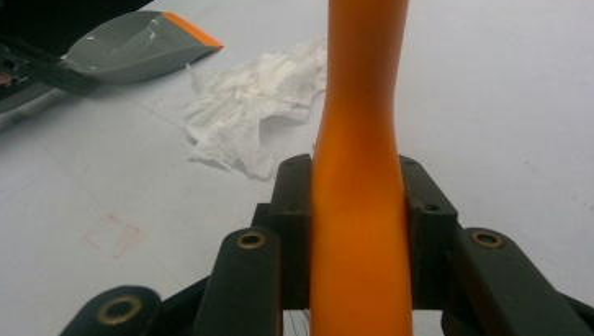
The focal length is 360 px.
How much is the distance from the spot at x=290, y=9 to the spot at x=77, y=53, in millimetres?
277 millimetres.
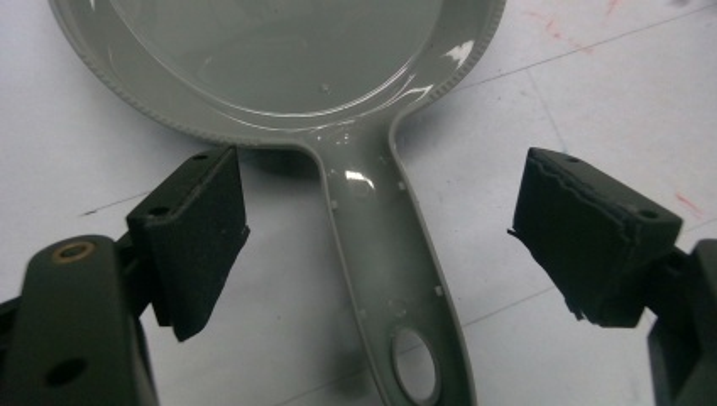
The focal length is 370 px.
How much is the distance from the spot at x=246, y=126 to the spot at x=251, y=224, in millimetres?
37 millimetres.
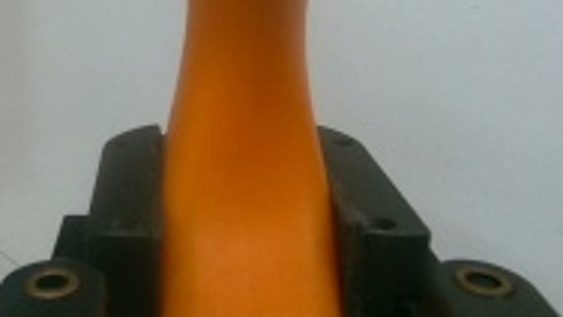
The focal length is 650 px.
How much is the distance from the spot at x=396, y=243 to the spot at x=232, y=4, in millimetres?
43 millimetres.
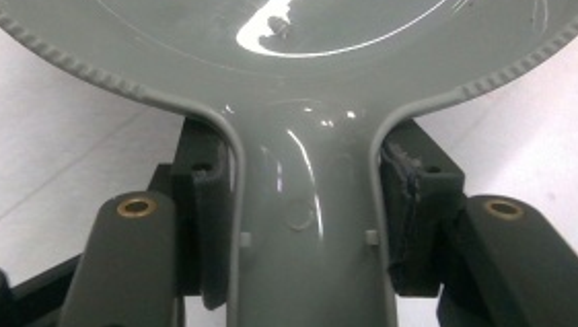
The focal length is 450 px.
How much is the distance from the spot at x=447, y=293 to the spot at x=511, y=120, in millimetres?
131 millimetres.
